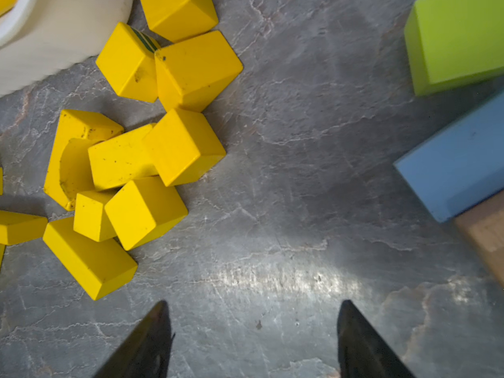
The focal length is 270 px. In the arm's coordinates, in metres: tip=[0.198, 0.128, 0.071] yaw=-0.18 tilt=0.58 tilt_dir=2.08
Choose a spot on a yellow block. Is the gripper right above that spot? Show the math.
Yellow block: pixel (181, 15)
Going straight down, the gripper lands at: (294, 258)
Gap right in the picture ≈ -0.056 m
Gap up in the picture ≈ 0.124 m
Picture right, in the arm's axes = (cos(yaw), sin(yaw)) = (cos(-0.18), sin(-0.18)) = (0.984, -0.179)
Picture up, in the arm's axes = (-sin(yaw), cos(yaw)) = (0.179, 0.984)
Move = gap right * picture right + gap up * picture up = -0.056 * (0.984, -0.179) + 0.124 * (0.179, 0.984) = (-0.033, 0.132) m
New position = tip + move = (0.198, 0.128) + (-0.033, 0.132) = (0.165, 0.260) m
Length of the move = sqrt((-0.033)^2 + 0.132^2) = 0.136 m
Lined up (within 0.02 m)? 0.136 >= 0.02, so no
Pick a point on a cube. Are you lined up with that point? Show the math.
Cube: pixel (183, 145)
Going straight down, the gripper lands at: (294, 258)
Gap right in the picture ≈ -0.052 m
Gap up in the picture ≈ 0.059 m
Picture right, in the arm's axes = (cos(yaw), sin(yaw)) = (cos(-0.18), sin(-0.18)) = (0.984, -0.179)
Picture up, in the arm's axes = (-sin(yaw), cos(yaw)) = (0.179, 0.984)
Move = gap right * picture right + gap up * picture up = -0.052 * (0.984, -0.179) + 0.059 * (0.179, 0.984) = (-0.041, 0.067) m
New position = tip + move = (0.198, 0.128) + (-0.041, 0.067) = (0.157, 0.195) m
Length of the move = sqrt((-0.041)^2 + 0.067^2) = 0.079 m
Lined up (within 0.02 m)? 0.079 >= 0.02, so no
